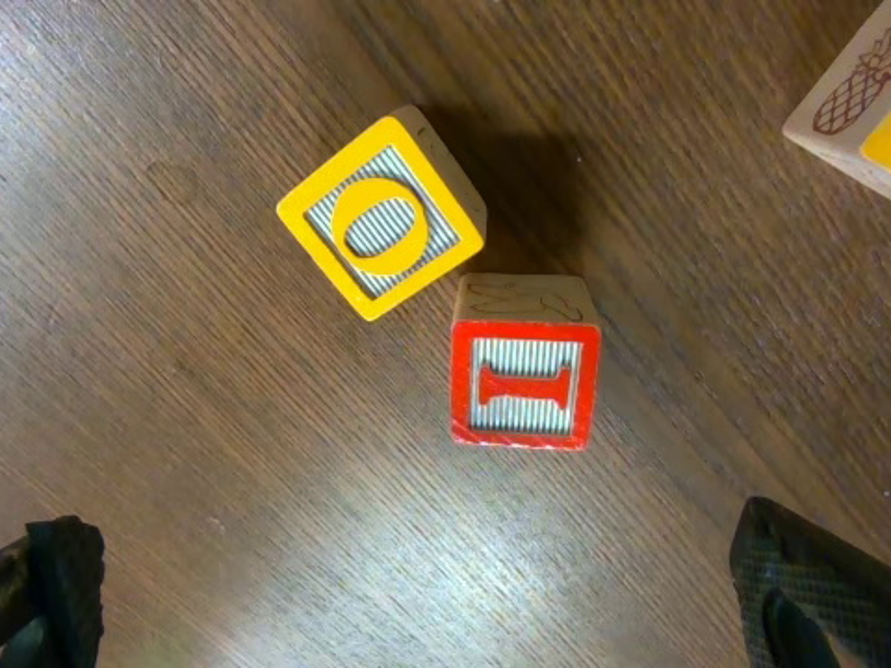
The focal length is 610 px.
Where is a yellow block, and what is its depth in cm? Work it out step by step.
Location: (400, 166)
Edge pixels: (341, 151), (431, 280)
Size in pixels = √((431 - 341)² + (280 - 151)²) = 157 px
Real size ≈ 3.0 cm
Depth = focal length · real size / size in pixels = 610 · 3.0 / 157 = 11.7 cm
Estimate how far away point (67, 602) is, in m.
0.08
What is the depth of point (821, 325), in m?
0.14
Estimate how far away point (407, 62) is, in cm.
13.2
